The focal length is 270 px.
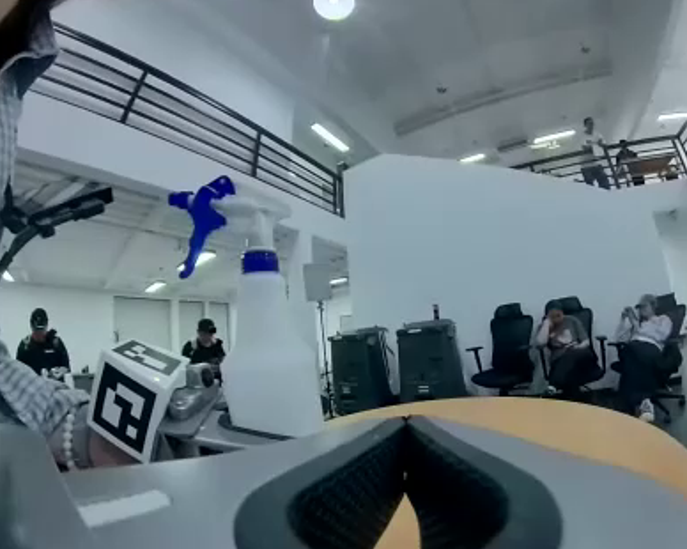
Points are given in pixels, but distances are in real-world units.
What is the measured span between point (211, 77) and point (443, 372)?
3.846 meters

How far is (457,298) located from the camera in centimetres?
249.1

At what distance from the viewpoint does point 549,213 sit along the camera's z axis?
2.098 meters

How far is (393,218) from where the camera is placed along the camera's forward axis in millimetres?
3089

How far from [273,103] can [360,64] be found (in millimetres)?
1441

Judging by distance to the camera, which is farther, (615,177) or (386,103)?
(386,103)

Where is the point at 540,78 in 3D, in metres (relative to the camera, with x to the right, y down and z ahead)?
(3.155, -3.537, 3.247)

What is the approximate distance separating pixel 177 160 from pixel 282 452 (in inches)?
106.87

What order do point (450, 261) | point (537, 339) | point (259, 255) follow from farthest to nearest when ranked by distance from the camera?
point (450, 261) > point (537, 339) > point (259, 255)

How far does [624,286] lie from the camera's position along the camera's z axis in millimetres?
1598

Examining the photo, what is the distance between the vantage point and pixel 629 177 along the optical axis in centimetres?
239.2

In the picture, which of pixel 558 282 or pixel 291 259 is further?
pixel 291 259

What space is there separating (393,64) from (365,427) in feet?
15.498

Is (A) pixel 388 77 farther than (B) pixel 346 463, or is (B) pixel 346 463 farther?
(A) pixel 388 77

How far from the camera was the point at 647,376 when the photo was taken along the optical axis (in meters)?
1.045

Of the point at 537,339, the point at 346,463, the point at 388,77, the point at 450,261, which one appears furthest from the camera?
the point at 388,77

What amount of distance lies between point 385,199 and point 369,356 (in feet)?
6.171

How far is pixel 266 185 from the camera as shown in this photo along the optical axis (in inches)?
112.10

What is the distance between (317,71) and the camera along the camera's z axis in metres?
3.582

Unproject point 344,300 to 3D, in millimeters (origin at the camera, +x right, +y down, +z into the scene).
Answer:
(7, 470, 4970)

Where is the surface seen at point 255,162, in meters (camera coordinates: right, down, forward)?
(-0.953, -1.173, 2.792)

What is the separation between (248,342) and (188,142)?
2852mm

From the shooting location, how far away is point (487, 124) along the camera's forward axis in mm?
4488
